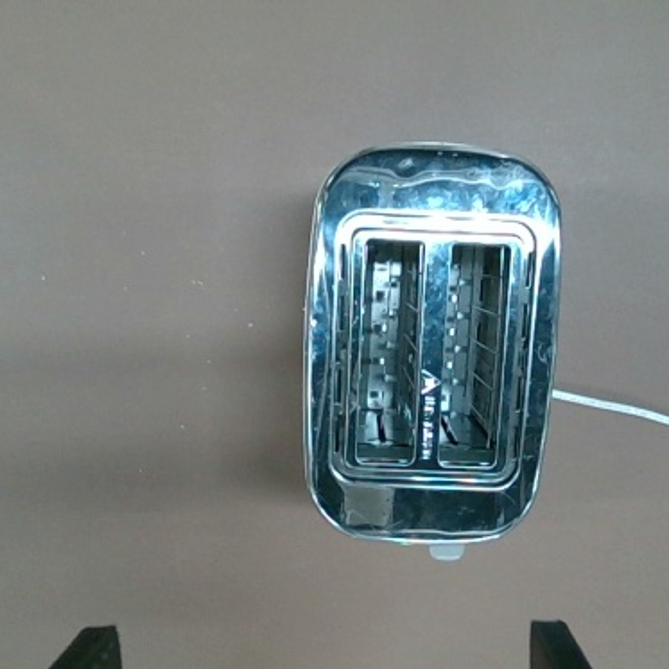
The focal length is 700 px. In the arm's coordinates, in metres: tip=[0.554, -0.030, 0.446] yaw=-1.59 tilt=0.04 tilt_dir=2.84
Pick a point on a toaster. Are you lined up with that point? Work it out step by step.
Toaster: pixel (433, 366)
Going straight down, the gripper lands at: (355, 411)
Error right in the image ≈ 0.047 m
Error up in the image ≈ 0.028 m
Image right, in the arm's axes = (cos(yaw), sin(yaw)) = (cos(-1.59), sin(-1.59)) = (-0.019, -1.000)
Image up, in the arm's axes = (-sin(yaw), cos(yaw)) = (1.000, -0.019)
Move = error right × image right + error up × image up = 0.047 × (-0.019, -1.000) + 0.028 × (1.000, -0.019) = (0.027, -0.048) m
Goal = tip + move = (0.554, -0.030) + (0.027, -0.048) = (0.581, -0.078) m
Distance to move = √(0.027² + (-0.048)²) = 0.055 m
Lined up (within 0.02 m)? 0.055 ≥ 0.02, so no
